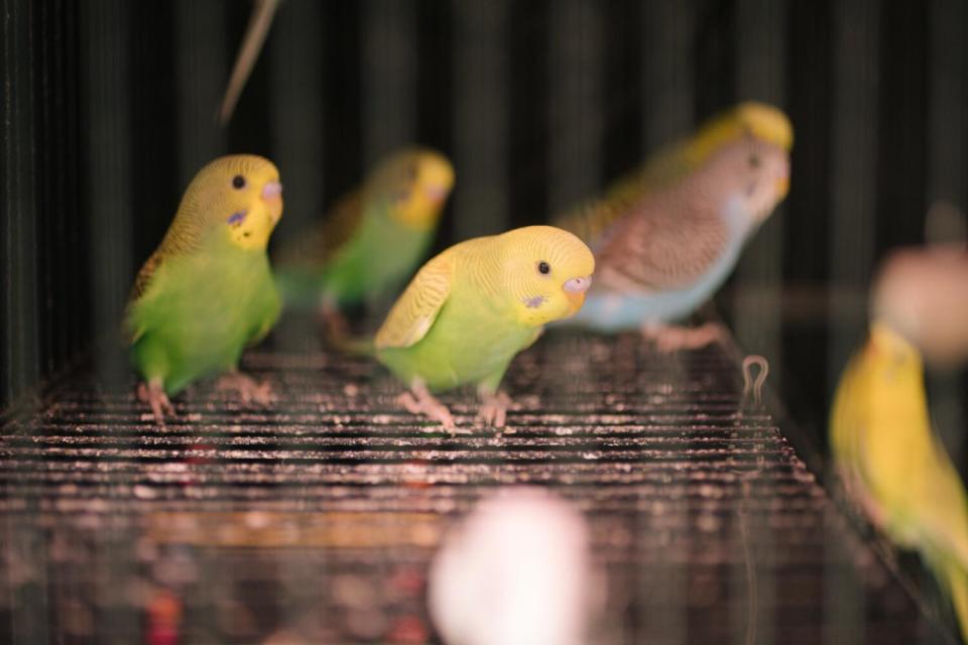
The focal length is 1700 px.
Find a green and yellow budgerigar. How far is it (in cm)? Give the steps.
Pixel: (208, 283)
Edges: (161, 422), (250, 156)
Size in pixels = sqrt((250 - 161)^2 + (422 - 156)^2) = 280 px
Real size: about 10.5 cm
Depth = focal length * real size / size in pixels = 1700 * 10.5 / 280 = 63.8 cm
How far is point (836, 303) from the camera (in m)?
0.874
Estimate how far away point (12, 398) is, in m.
0.635
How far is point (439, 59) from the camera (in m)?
0.840
